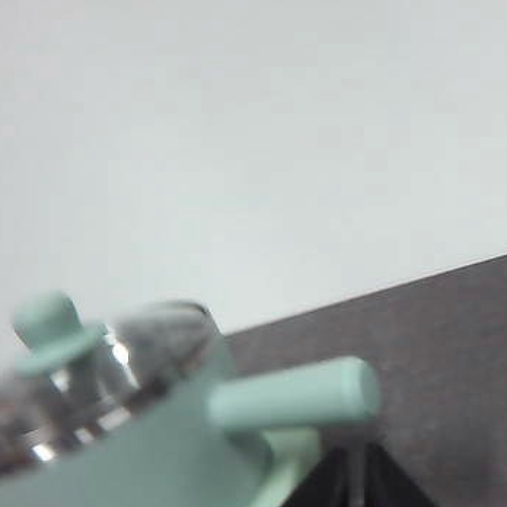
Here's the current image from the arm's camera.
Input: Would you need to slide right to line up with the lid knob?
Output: no
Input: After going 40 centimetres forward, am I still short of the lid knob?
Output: no
